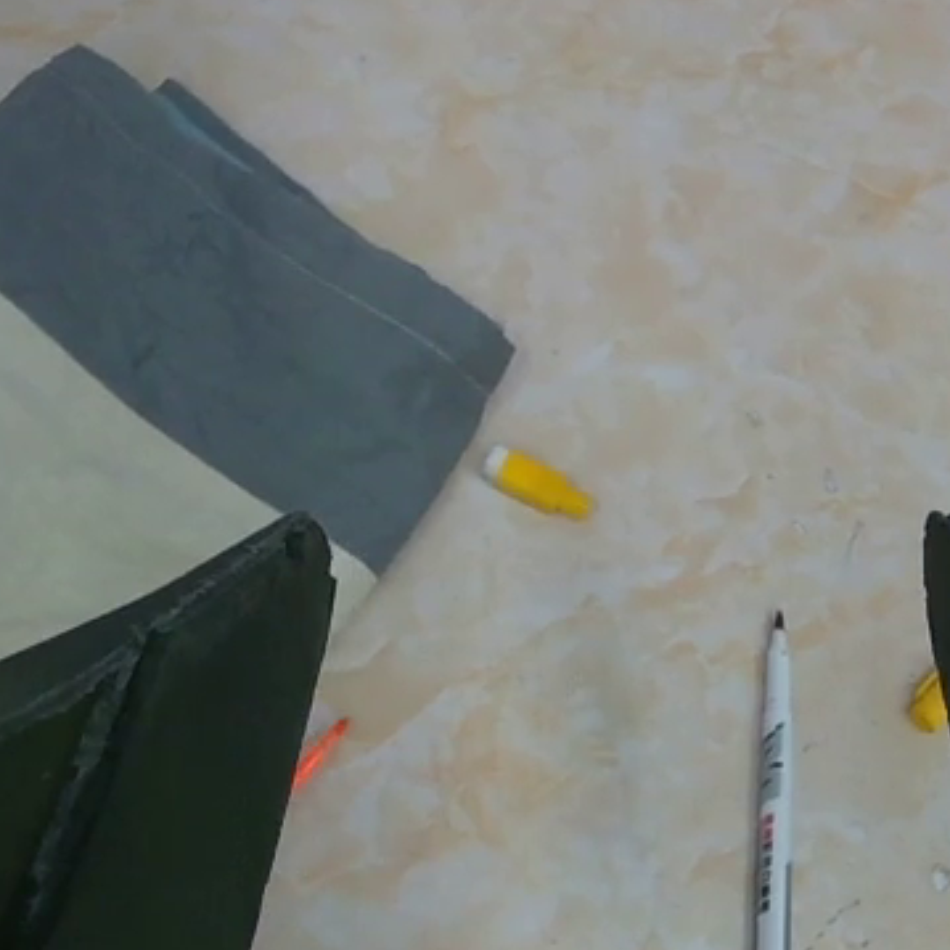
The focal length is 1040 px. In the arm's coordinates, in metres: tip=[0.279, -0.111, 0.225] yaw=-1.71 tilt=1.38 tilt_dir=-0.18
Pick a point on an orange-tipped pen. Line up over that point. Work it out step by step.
Orange-tipped pen: at (324, 750)
Spot straight below the gripper: (492, 781)
Gap right in the picture ≈ -0.053 m
Gap up in the picture ≈ 0.007 m
Picture right, in the arm's axes = (cos(yaw), sin(yaw)) = (cos(-1.71), sin(-1.71)) = (-0.139, -0.990)
Picture up, in the arm's axes = (-sin(yaw), cos(yaw)) = (0.990, -0.139)
Move = gap right × picture right + gap up × picture up = -0.053 × (-0.139, -0.990) + 0.007 × (0.990, -0.139) = (0.014, 0.051) m
Target = tip + move = (0.279, -0.111) + (0.014, 0.051) = (0.293, -0.060) m
Length of the move = √(0.014² + 0.051²) = 0.053 m
Lined up before the move (within 0.02 m)? 0.053 ≥ 0.02, so no
